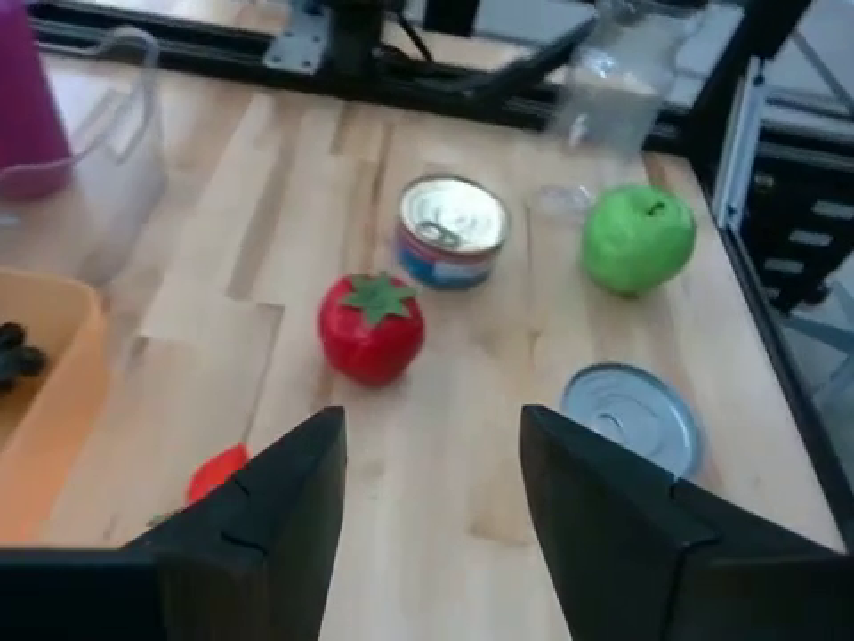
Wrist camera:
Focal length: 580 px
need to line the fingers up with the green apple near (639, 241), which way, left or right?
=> Right!
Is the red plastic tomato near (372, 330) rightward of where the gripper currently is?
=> nope
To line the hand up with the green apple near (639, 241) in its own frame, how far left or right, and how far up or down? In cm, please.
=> The sideways and vertical offset from the gripper's axis to the green apple near (639, 241) is 16.8 cm right and 2.7 cm down.
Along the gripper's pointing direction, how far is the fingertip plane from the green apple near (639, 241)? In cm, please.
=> That'd be 30.6 cm.
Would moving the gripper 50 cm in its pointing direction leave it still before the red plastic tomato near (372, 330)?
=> nope
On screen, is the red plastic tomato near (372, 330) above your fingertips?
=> Yep.
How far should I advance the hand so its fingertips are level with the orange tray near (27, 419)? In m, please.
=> About 0.129 m, forward only.
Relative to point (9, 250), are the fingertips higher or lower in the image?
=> The fingertips are lower in the image.
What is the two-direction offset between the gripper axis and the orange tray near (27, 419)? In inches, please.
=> The in-plane displacement from the gripper axis to the orange tray near (27, 419) amounts to 6.7 in left and 2.8 in down.
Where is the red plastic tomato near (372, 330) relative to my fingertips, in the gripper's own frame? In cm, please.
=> You'd move 1.8 cm left, 5.9 cm down and 21.1 cm forward.
